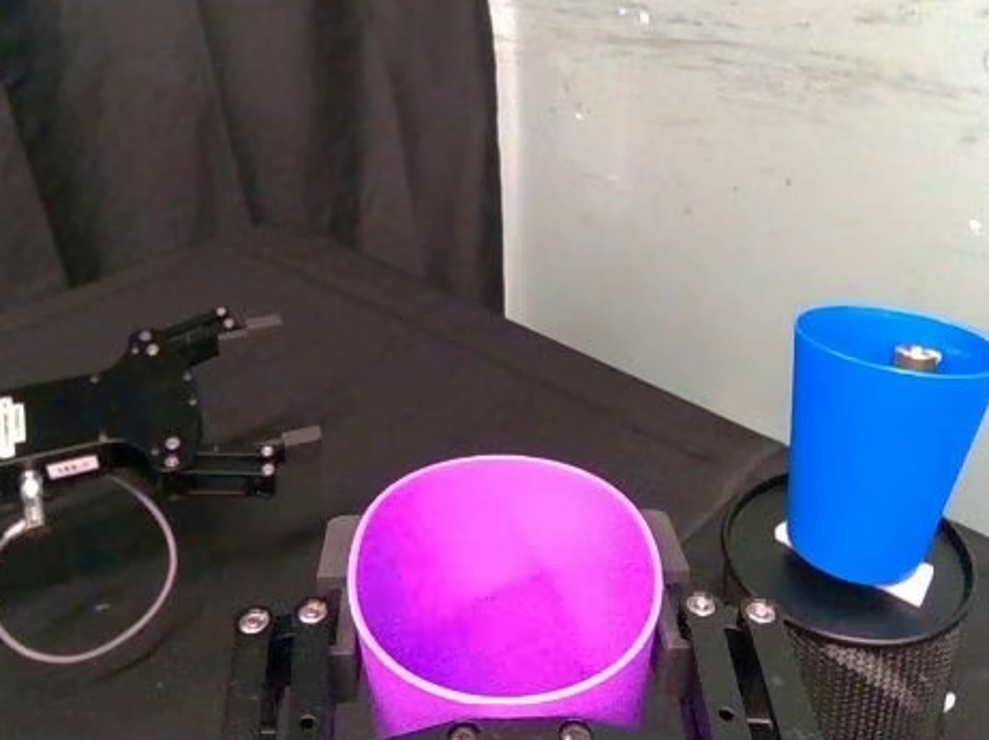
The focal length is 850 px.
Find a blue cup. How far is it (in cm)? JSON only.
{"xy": [887, 433], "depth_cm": 26.0}
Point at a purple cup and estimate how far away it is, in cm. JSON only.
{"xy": [506, 580], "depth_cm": 16.7}
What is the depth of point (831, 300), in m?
0.780
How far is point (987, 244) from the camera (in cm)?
65.9
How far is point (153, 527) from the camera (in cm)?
49.4
